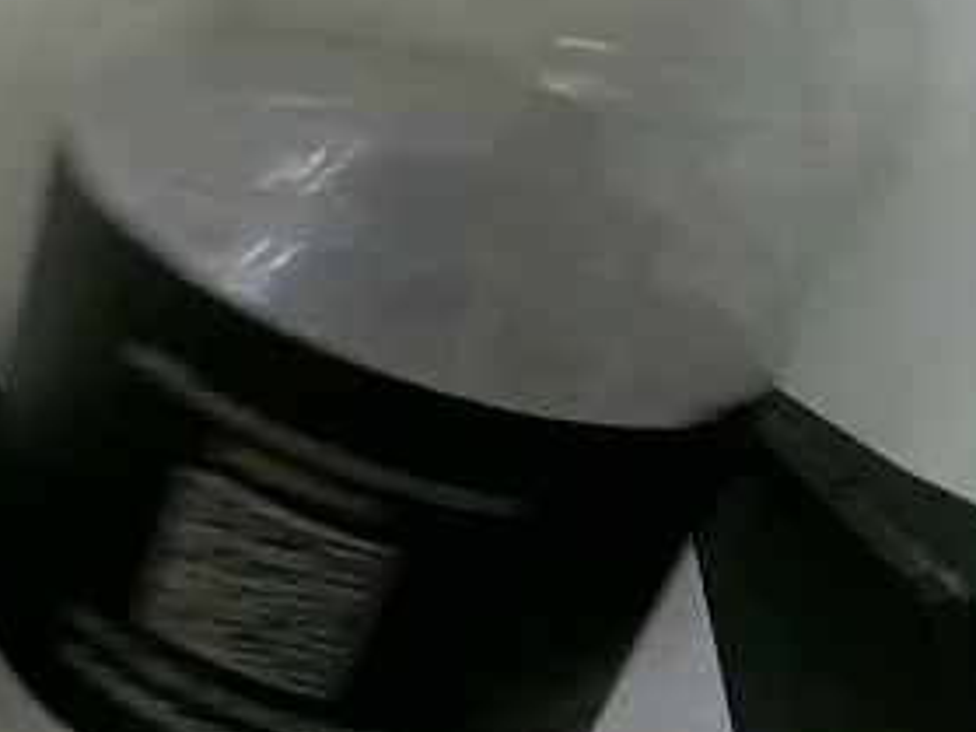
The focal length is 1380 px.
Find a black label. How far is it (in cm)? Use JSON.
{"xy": [344, 600], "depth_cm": 11.0}
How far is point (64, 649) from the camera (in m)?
0.120
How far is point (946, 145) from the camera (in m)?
0.152
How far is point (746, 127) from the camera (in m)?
0.147
